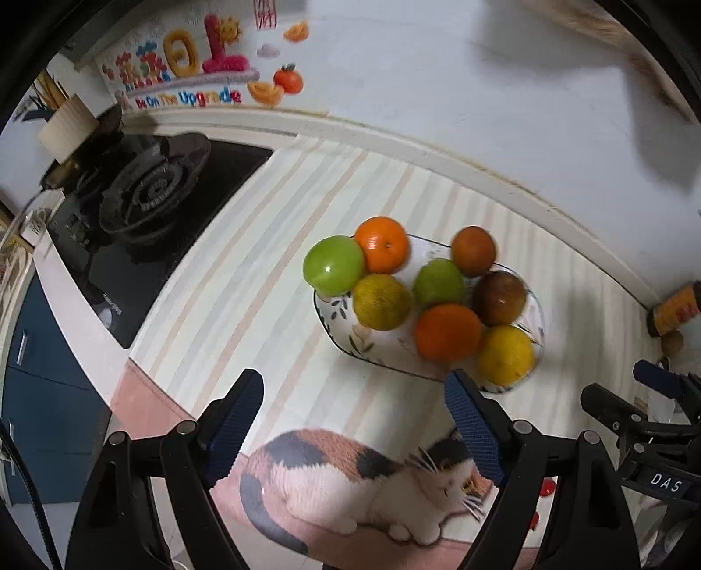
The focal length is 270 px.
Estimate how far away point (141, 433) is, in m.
0.232
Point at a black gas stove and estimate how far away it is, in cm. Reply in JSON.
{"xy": [139, 202], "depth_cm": 34.1}
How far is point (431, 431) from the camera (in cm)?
25.2
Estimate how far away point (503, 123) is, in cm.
26.4
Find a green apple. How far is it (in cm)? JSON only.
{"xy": [334, 264], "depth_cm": 24.2}
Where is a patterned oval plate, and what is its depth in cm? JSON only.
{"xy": [390, 349], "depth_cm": 27.4}
